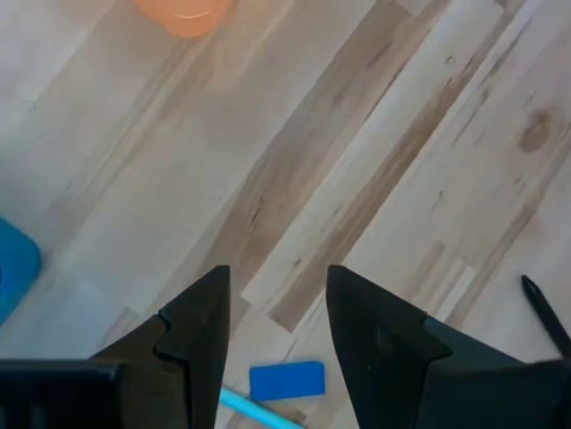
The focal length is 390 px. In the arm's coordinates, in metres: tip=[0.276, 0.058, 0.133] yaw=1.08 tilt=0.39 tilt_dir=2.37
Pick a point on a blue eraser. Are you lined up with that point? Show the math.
Blue eraser: pixel (286, 380)
Spot straight below the gripper: (240, 252)
Gap right in the image ≈ 0.031 m
Gap up in the image ≈ -0.087 m
Image right, in the arm's axes = (cos(yaw), sin(yaw)) = (cos(1.08), sin(1.08)) = (0.471, 0.882)
Image up, in the arm's axes = (-sin(yaw), cos(yaw)) = (-0.882, 0.471)
Move = gap right × image right + gap up × image up = 0.031 × (0.471, 0.882) + (-0.087) × (-0.882, 0.471) = (0.091, -0.014) m
Target = tip + move = (0.276, 0.058) + (0.091, -0.014) = (0.367, 0.044) m
Distance to move = √(0.091² + (-0.014)²) = 0.092 m
Lined up (within 0.02 m)? 0.092 ≥ 0.02, so no
